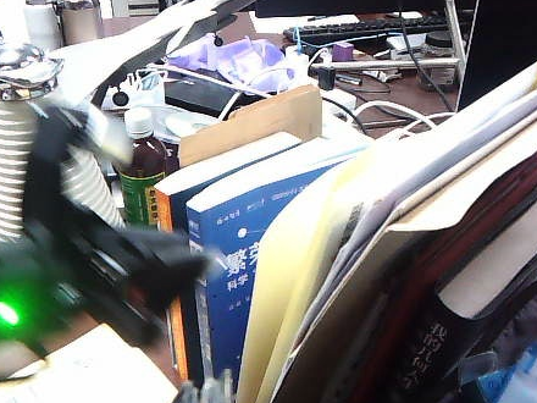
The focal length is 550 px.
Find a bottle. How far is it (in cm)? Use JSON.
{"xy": [145, 170], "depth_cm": 65.3}
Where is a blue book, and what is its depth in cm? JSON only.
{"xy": [230, 215], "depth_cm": 38.5}
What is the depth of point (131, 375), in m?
0.524
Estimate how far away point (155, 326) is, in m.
0.286
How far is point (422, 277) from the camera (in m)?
0.288
